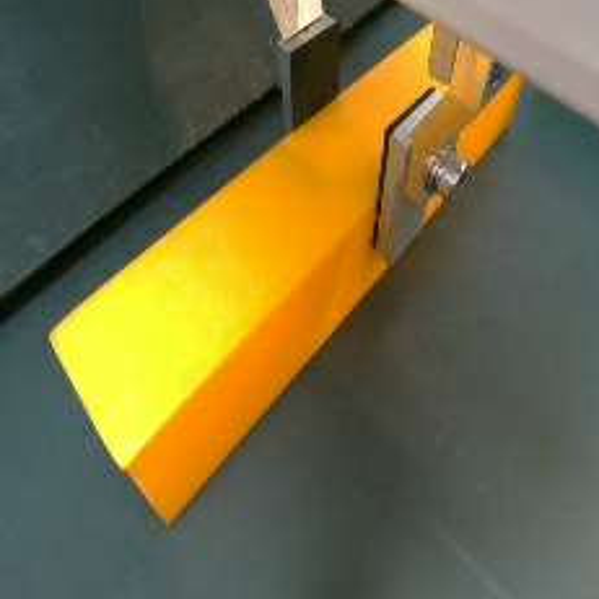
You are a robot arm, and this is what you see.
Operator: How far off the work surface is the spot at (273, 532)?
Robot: approximately 0.0 cm
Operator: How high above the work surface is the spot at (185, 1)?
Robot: approximately 4.2 cm
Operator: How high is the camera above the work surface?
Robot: approximately 12.3 cm
